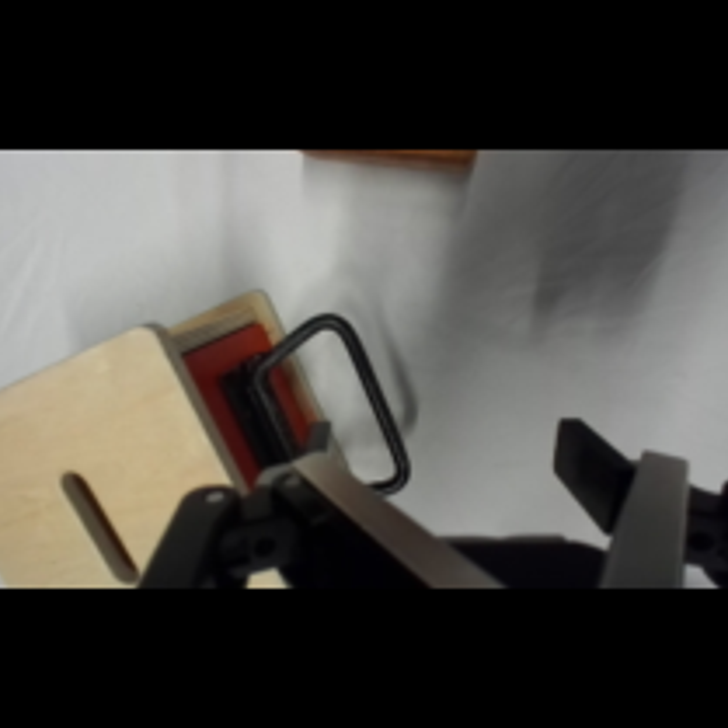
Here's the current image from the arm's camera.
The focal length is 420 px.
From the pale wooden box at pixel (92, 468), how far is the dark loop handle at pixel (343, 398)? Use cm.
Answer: Approximately 13.8 centimeters
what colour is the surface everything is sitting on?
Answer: it's white, with some grey shadows.
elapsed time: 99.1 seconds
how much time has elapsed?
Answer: 99.1 seconds
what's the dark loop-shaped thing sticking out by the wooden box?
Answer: it looks like a handle.
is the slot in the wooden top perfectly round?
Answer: no, the slot is long and narrow with rounded ends.
